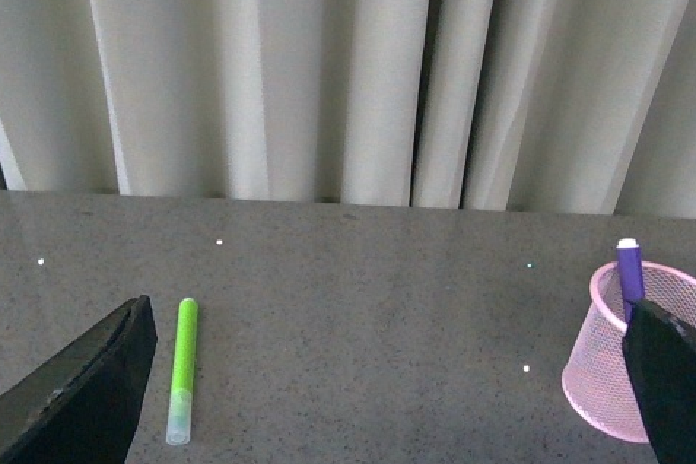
Relative to the hand, does the lime-green marker fall on the left or right? Answer: left
How far off are the gripper fingertips from the purple pen (millimetres)? Answer: 365
How far is it, along the gripper's heading, from the fingertips to the lime-green marker (millimetres)? Answer: 240
